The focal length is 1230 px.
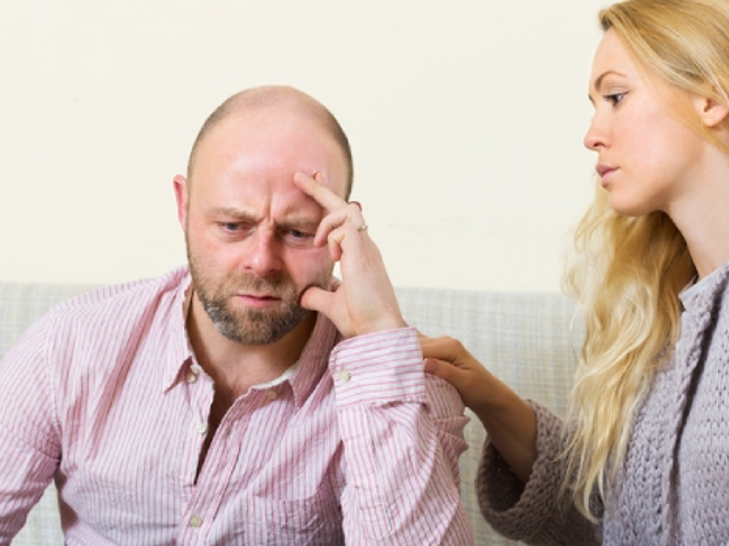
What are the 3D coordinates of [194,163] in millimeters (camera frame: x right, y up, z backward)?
(-221, 143, -1606)

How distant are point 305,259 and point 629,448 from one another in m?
0.52

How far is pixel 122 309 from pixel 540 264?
103 cm

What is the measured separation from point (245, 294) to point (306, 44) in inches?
41.3

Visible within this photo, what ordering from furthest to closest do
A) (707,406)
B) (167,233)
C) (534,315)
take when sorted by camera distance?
(167,233) > (534,315) > (707,406)

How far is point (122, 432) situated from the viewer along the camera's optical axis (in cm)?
164

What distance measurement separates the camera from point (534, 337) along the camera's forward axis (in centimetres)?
217

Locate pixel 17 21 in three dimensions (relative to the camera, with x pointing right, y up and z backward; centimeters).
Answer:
(-71, 52, -254)

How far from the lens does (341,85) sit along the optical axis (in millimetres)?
2459

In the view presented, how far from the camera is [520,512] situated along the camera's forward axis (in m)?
1.82

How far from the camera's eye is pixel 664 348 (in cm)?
173

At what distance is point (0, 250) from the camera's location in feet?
8.54

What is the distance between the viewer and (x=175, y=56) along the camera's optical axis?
250 cm

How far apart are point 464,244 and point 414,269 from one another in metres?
0.11

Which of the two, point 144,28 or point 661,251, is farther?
point 144,28

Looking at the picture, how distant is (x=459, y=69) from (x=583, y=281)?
2.20ft

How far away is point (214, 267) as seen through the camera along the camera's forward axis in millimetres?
1534

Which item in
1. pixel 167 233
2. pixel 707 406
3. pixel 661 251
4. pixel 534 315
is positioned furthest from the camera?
pixel 167 233

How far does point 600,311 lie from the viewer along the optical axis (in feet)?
6.09

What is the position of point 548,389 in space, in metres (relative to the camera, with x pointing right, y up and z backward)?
(0.32, -0.20, -2.16)

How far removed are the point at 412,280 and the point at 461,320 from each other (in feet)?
1.08

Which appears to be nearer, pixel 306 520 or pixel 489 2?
pixel 306 520

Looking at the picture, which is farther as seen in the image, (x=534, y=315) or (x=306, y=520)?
(x=534, y=315)
